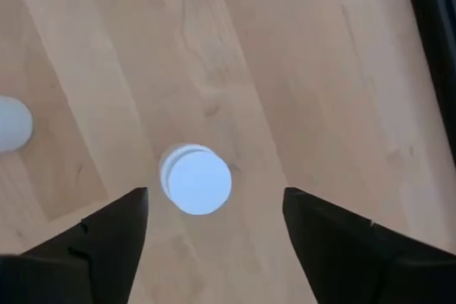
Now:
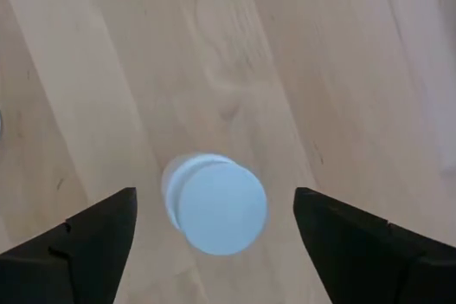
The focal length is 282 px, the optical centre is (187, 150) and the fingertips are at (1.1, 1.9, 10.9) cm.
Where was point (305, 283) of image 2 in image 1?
[274, 243]
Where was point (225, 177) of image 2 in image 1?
[200, 162]
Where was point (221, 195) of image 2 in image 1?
[198, 174]
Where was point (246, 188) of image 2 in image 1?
[216, 170]
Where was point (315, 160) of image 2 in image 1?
[282, 148]
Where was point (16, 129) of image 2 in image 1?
[45, 127]
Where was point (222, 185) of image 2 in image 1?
[198, 168]
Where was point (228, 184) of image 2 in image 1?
[202, 167]
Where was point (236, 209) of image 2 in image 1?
[209, 183]
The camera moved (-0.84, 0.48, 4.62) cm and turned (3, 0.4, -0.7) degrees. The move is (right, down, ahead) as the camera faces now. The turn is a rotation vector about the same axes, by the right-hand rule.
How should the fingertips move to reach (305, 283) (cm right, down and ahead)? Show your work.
Same point in image 1: (274, 243)
Lens distortion: small
With the camera's turn undone = (274, 243) rotated by (-3, -0.4, 0.7) degrees = (272, 261)
Disparity in x = 272 - 305 = -33 px
Pixels from centre = 272 - 187 = 85 px
Depth = (focal length · move right - pixels from centre · move ahead) / disparity = (282 · (-0.84) - 85 · 4.62) / (-33) = (-236.88 - 392.7) / (-33) = -629.58 / (-33) = 19.1 cm
Right of the camera ≈ 8.1 cm
Down from the camera ≈ 9.2 cm
Offset = (right, down, depth) - fingertips = (8.1, 9.2, 19.1) - (1.1, 1.9, 10.9) = (7.0, 7.3, 8.2) cm
Between the fingers? no
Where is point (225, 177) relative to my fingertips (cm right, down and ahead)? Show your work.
Same point in image 1: (200, 162)
Lens distortion: small
With the camera's turn undone = (200, 162) rotated by (-3, -0.4, 0.7) degrees = (198, 177)
Disparity in x = 198 - 225 = -27 px
Pixels from centre = 198 - 187 = 11 px
Depth = (focal length · move right - pixels from centre · move ahead) / disparity = (282 · (-0.84) - 11 · 4.62) / (-27) = (-236.88 - 50.82) / (-27) = -287.7 / (-27) = 10.7 cm
Right of the camera = (x - centre x) · depth / focal length = (225 - 187) · 10.7 / 282 = 1.4 cm
Down from the camera = (y - centre y) · depth / focal length = (177 - 150) · 10.7 / 282 = 1.0 cm
Offset = (right, down, depth) - fingertips = (1.4, 1.0, 10.7) - (1.1, 1.9, 10.9) = (0.3, -0.9, -0.2) cm
Between the fingers? yes
